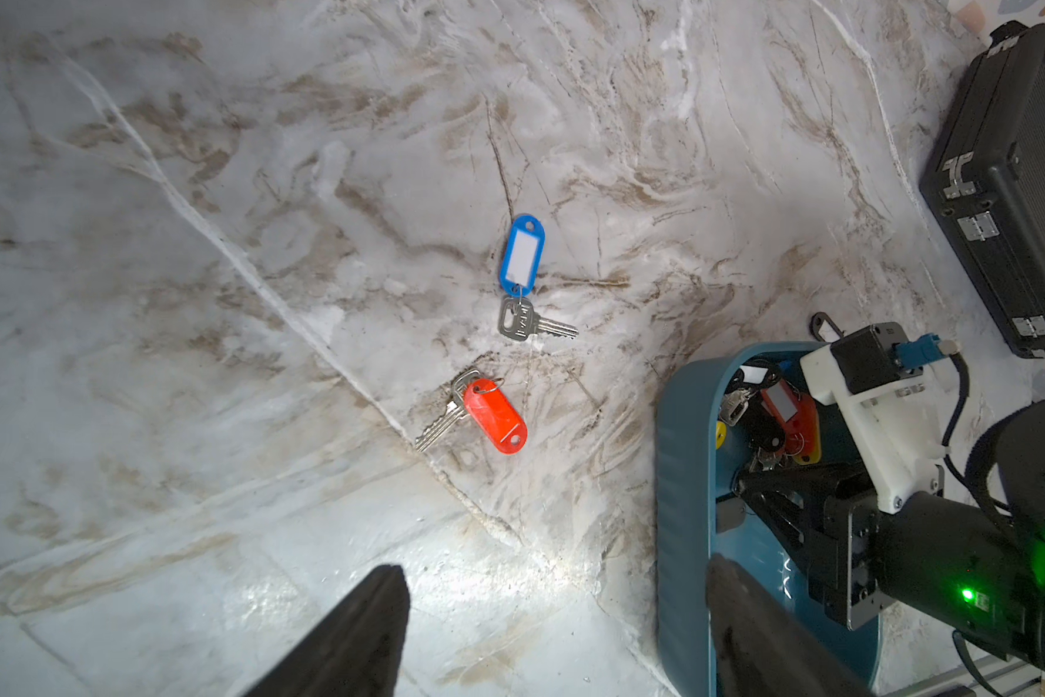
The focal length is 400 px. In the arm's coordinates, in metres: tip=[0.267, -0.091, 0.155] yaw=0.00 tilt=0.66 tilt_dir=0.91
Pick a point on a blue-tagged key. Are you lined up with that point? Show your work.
Blue-tagged key: at (526, 232)
Going straight down, the gripper lands at: (450, 462)
Gap right in the picture ≈ 0.043 m
Gap up in the picture ≈ 0.126 m
Picture right, in the arm's axes = (cos(yaw), sin(yaw)) = (cos(0.00), sin(0.00)) = (1.000, 0.000)
Picture up, in the arm's axes = (-sin(yaw), cos(yaw)) = (0.000, 1.000)
Move = gap right × picture right + gap up × picture up = 0.043 × (1.000, 0.000) + 0.126 × (0.000, 1.000) = (0.043, 0.126) m
Goal = tip + move = (0.267, -0.091) + (0.043, 0.126) = (0.310, 0.035) m
Length of the move = √(0.043² + 0.126²) = 0.133 m
Lined up (within 0.02 m)? 0.133 ≥ 0.02, so no
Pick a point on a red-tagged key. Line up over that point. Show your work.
Red-tagged key: at (491, 411)
Going straight down, the gripper lands at: (450, 462)
Gap right in the picture ≈ 0.021 m
Gap up in the picture ≈ 0.026 m
Picture right, in the arm's axes = (cos(yaw), sin(yaw)) = (cos(0.00), sin(0.00)) = (1.000, 0.000)
Picture up, in the arm's axes = (-sin(yaw), cos(yaw)) = (0.000, 1.000)
Move = gap right × picture right + gap up × picture up = 0.021 × (1.000, 0.000) + 0.026 × (0.000, 1.000) = (0.021, 0.026) m
Goal = tip + move = (0.267, -0.091) + (0.021, 0.026) = (0.288, -0.065) m
Length of the move = √(0.021² + 0.026²) = 0.033 m
Lined up already (within 0.02 m)? 0.033 ≥ 0.02, so no
